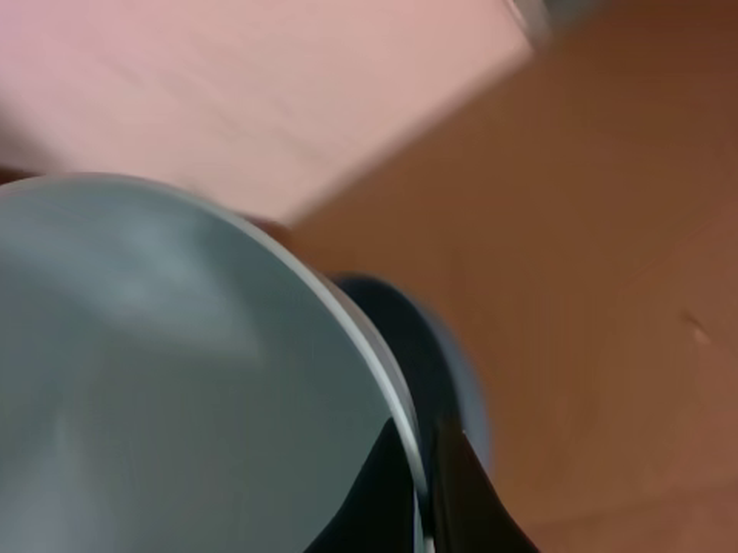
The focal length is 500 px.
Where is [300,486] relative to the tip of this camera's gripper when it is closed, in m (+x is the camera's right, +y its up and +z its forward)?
(-0.027, -0.024, 0.047)

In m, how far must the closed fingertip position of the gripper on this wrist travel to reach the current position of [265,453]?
0.065

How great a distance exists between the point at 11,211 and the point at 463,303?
1.335ft

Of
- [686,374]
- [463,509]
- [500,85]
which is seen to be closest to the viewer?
[463,509]

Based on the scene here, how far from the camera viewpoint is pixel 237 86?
400 mm

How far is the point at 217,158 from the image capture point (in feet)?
1.519

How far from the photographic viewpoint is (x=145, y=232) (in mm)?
134

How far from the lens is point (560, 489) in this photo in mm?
426

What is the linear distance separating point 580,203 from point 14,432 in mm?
428

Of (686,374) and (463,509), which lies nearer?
(463,509)

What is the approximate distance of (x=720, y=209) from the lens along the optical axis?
1.251ft

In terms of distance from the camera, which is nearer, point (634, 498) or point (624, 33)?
point (634, 498)

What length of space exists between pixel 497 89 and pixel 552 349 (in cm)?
26.4

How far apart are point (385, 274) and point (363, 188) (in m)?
0.103

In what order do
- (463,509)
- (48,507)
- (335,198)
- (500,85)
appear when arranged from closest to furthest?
(463,509)
(48,507)
(500,85)
(335,198)

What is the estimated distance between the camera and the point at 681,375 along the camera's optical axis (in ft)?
1.267

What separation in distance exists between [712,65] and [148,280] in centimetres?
46.5

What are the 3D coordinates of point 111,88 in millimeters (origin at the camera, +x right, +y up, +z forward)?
(-176, 130, 356)

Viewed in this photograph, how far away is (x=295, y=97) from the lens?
43.5cm

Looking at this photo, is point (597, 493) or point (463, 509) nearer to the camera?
point (463, 509)

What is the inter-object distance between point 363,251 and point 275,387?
1.367ft

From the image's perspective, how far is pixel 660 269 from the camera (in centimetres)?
40.1

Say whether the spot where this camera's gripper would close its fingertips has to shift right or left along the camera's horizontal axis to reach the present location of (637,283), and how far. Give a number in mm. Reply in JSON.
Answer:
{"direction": "right", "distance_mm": 223}

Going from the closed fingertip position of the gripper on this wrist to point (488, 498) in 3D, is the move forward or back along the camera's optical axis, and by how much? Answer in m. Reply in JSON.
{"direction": "back", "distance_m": 0.032}

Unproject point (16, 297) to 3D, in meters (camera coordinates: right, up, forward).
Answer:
(-0.095, -0.006, 0.142)

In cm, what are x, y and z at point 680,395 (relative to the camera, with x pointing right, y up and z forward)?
(25.4, -9.7, 38.5)

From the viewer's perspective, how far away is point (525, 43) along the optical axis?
1.576 feet
